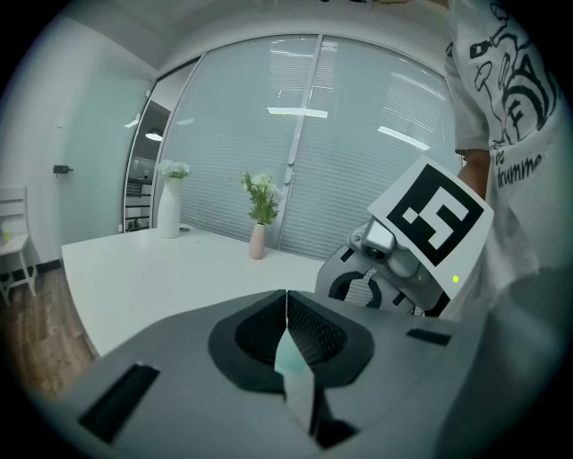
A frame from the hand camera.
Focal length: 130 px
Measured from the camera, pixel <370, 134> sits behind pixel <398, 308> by 45.9 cm.
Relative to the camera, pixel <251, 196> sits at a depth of 50.7 cm.
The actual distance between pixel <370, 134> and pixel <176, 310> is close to 96.6 cm.
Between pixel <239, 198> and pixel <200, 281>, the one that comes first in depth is pixel <200, 281>.
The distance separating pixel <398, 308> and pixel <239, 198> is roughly 73.7 cm.
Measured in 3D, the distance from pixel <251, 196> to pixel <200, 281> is 34.4 cm.
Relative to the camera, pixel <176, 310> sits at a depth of 18.4 cm.
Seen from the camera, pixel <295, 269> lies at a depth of 46.6 cm.
